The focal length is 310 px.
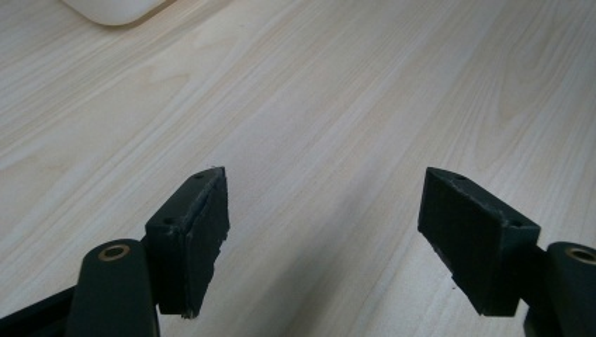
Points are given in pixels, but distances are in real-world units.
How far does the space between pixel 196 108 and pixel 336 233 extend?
10.4 cm

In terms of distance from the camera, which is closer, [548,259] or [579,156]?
[548,259]

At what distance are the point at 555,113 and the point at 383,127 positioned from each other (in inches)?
4.43

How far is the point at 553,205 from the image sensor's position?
15.9 centimetres

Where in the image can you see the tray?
[111,11]

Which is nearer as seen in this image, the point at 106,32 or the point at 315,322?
the point at 315,322

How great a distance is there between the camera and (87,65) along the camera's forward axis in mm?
181

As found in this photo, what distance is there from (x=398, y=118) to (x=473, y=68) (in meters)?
0.072

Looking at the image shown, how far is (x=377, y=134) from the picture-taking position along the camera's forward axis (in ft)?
0.565

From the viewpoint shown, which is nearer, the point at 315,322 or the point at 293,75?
the point at 315,322

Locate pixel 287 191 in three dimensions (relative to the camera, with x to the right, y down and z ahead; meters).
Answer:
(-0.005, 0.012, 0.154)

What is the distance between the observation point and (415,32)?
0.211m

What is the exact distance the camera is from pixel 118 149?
0.519 feet

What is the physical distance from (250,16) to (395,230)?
0.168 metres

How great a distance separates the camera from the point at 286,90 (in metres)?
0.182

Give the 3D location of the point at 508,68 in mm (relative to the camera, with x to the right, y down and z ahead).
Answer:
(141, -67, 202)

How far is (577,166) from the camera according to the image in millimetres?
171

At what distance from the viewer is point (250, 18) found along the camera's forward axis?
0.207 m
